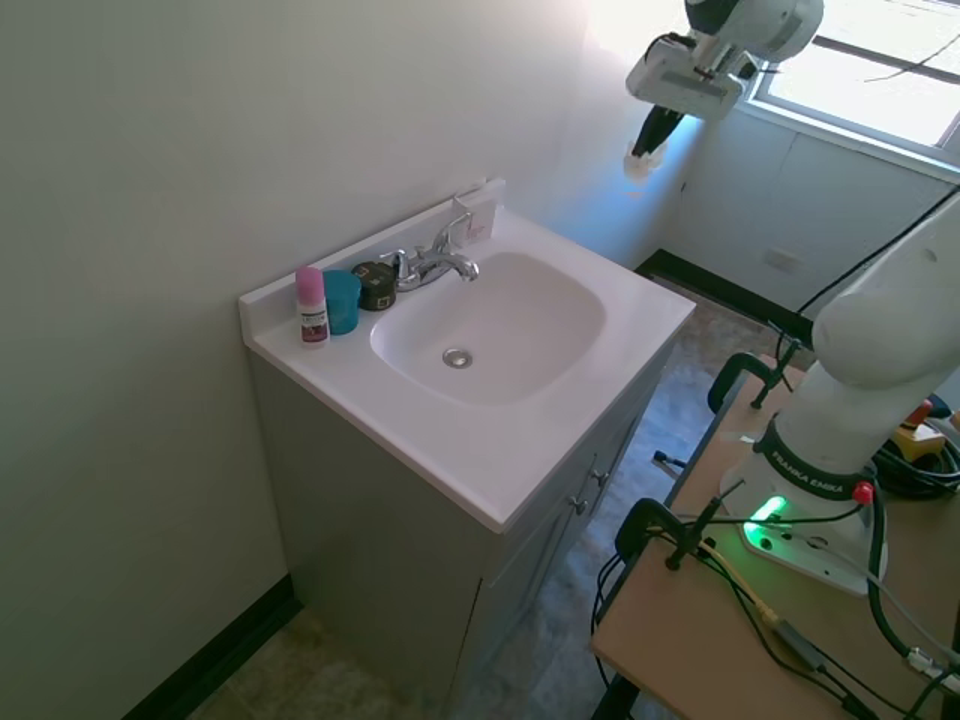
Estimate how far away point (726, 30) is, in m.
0.727
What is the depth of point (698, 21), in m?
0.726
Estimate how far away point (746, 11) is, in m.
0.700
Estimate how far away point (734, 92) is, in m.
0.923
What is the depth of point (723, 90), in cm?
92.0
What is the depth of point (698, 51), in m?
0.841
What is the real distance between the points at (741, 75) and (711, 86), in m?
0.043
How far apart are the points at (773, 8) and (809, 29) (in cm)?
6.3
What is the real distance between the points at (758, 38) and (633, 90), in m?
0.180
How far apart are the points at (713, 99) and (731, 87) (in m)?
0.030
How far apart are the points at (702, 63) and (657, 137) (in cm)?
13.4
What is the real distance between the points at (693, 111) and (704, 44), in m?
0.115
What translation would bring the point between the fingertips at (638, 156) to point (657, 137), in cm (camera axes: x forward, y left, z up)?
-3.7, -2.2, 1.9
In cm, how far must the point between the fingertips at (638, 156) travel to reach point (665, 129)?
6.2
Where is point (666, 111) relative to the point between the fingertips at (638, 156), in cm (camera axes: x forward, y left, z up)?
-7.3, -2.5, 4.6
